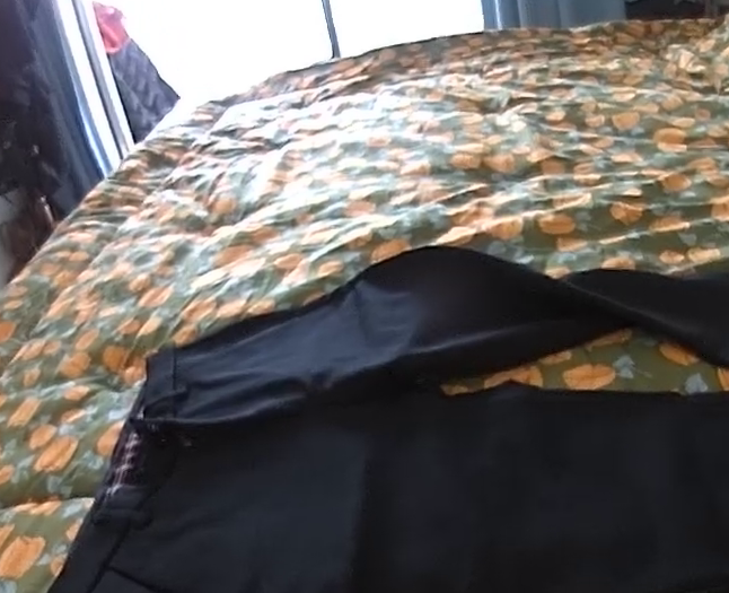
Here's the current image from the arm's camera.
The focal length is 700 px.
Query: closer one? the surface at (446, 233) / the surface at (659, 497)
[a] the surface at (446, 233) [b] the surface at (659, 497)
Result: [b] the surface at (659, 497)
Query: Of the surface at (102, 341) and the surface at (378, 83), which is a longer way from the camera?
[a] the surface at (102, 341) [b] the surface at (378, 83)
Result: [b] the surface at (378, 83)
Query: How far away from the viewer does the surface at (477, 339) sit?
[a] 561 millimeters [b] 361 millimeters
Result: [a] 561 millimeters
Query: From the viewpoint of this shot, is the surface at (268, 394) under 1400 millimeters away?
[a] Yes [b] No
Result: [a] Yes
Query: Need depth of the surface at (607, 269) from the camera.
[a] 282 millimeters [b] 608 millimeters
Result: [b] 608 millimeters
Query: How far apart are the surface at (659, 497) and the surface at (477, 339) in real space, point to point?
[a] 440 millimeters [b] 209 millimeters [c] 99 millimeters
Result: [b] 209 millimeters
